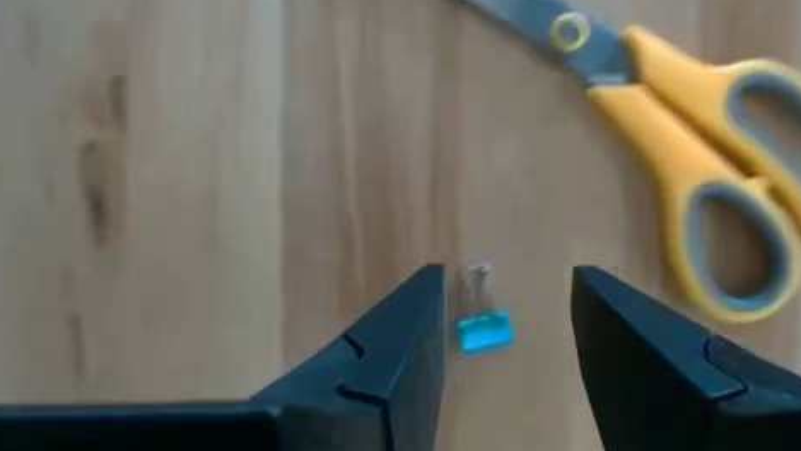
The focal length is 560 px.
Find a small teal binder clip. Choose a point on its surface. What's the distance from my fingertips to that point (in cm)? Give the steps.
Where the fingertips would meet: pixel (519, 286), depth ≈ 10.9 cm
Small teal binder clip: pixel (485, 328), depth ≈ 16.6 cm
Forward = object depth - fingertip depth = 16.6 - 10.9 = 5.7 cm
Right of the fingertips ≈ -0.5 cm
Down from the fingertips ≈ 2.2 cm
Distance = √(forward² + right² + down²) = √(5.7² + (-0.5)² + 2.2²) = 6.1 cm
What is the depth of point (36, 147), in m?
0.156
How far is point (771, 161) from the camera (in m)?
0.171
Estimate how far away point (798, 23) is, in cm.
18.0
